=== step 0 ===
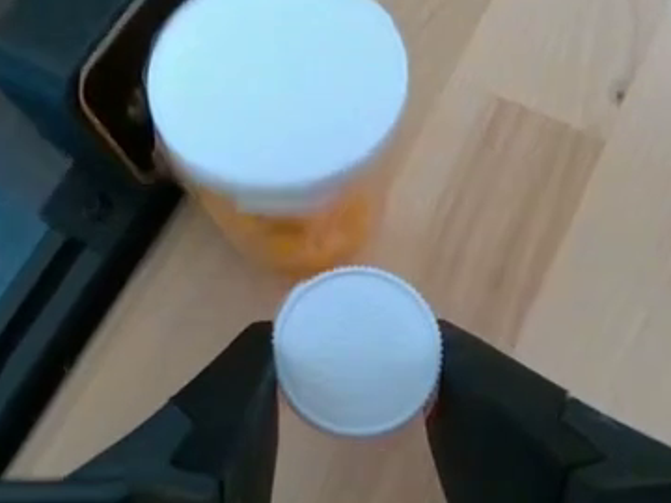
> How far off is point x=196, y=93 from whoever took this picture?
approx. 10.3 cm
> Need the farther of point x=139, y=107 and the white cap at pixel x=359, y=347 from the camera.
point x=139, y=107
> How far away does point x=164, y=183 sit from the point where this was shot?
approx. 16.4 cm
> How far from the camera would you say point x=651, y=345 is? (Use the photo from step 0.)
approx. 15.4 cm
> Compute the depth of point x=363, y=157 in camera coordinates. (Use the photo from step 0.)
approx. 10.0 cm
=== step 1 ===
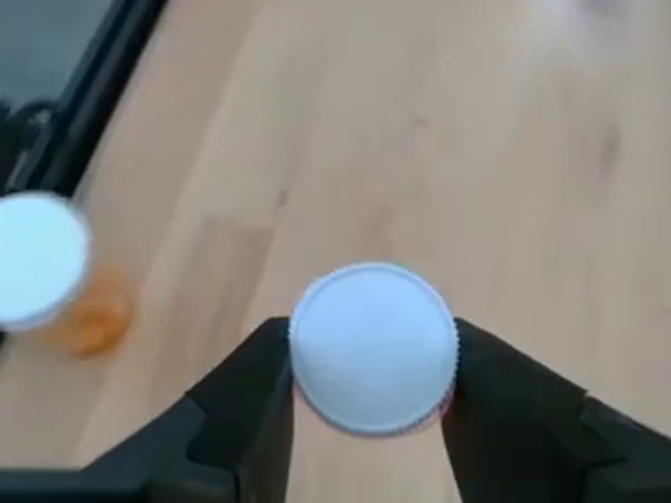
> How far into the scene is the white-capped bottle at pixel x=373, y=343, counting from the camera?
approx. 9.2 cm
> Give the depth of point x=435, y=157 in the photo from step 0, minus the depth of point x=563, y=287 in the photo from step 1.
-8.7 cm
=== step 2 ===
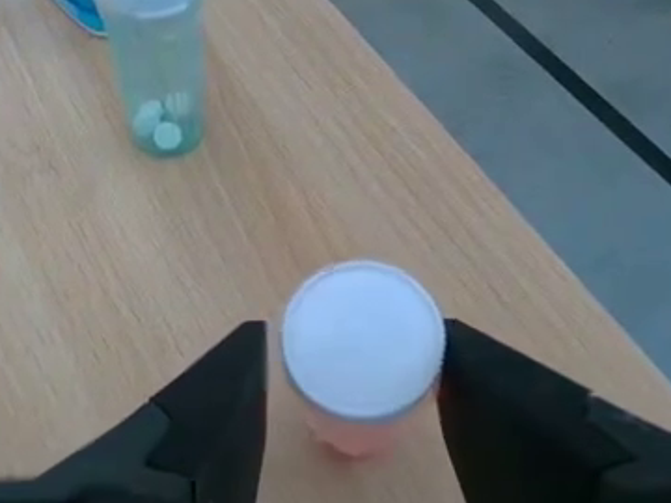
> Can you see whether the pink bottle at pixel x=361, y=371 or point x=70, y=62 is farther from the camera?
point x=70, y=62
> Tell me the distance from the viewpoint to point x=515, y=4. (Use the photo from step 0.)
approx. 18.8 cm
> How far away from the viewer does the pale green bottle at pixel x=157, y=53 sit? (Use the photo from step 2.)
approx. 14.4 cm
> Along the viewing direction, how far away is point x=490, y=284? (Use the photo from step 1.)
approx. 26.0 cm
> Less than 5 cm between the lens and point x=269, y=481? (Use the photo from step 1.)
nope
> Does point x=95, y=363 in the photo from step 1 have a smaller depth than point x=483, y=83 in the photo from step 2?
yep
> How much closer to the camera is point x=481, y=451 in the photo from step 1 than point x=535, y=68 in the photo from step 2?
164.4 cm
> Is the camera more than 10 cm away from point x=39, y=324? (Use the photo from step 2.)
yep
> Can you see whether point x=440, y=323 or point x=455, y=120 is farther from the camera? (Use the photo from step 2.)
point x=455, y=120
